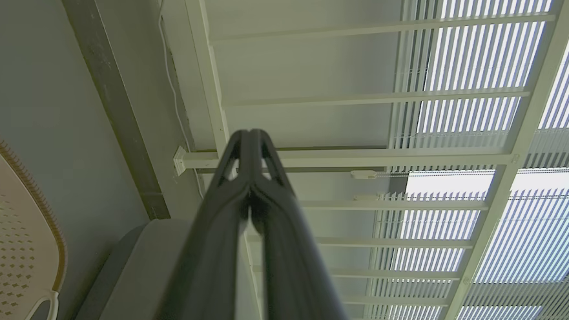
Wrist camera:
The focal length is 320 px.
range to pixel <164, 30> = 92 centimeters.
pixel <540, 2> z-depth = 79 centimeters.
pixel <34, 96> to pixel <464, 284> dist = 147 centimeters.
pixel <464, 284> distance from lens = 129 centimeters.
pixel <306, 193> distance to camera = 128 centimeters.
